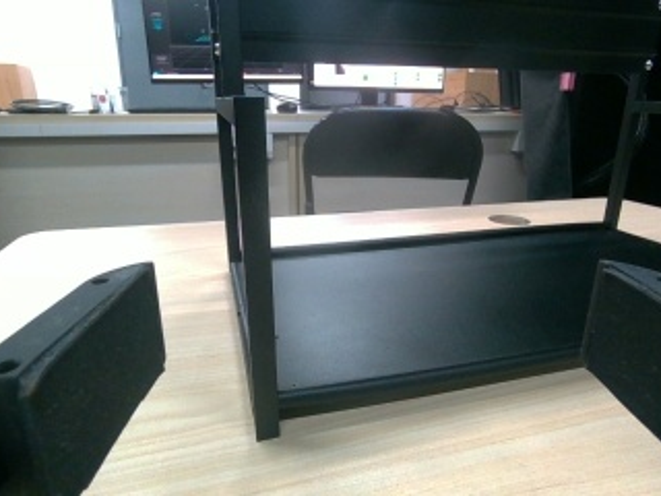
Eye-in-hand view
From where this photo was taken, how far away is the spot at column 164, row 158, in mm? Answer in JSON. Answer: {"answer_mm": 1494}
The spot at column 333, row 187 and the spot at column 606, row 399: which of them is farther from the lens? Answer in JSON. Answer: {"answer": "spot at column 333, row 187"}
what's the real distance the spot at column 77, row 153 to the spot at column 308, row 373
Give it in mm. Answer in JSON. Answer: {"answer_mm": 1432}
